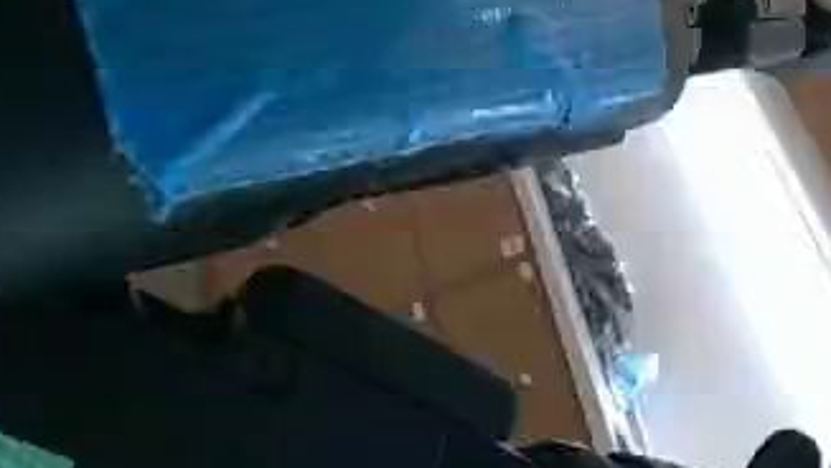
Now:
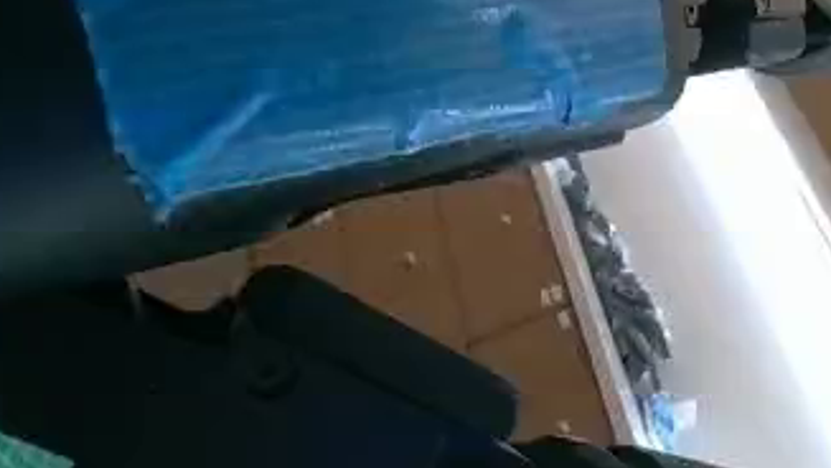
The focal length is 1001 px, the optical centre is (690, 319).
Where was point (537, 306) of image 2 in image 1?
[498, 257]
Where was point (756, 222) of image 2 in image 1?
[721, 176]
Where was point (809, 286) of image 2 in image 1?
[774, 241]
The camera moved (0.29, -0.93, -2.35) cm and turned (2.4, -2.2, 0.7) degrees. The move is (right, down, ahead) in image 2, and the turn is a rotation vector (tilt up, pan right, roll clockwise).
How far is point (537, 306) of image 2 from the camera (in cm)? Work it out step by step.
Same point in image 1: (498, 257)
Lens distortion: small
Corrected for the turn = (498, 257) rotated by (-2.4, 2.2, -0.7) degrees = (537, 301)
Shift in y = 301 − 306 = -5 px, too small to triangulate
Depth ≈ 242.6 cm
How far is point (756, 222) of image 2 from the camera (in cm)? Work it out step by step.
Same point in image 1: (721, 176)
Lens distortion: small
Corrected for the turn = (721, 176) rotated by (-2.4, 2.2, -0.7) degrees = (758, 218)
Shift in y = 218 − 222 = -4 px, too small to triangulate
Depth ≈ 265.0 cm
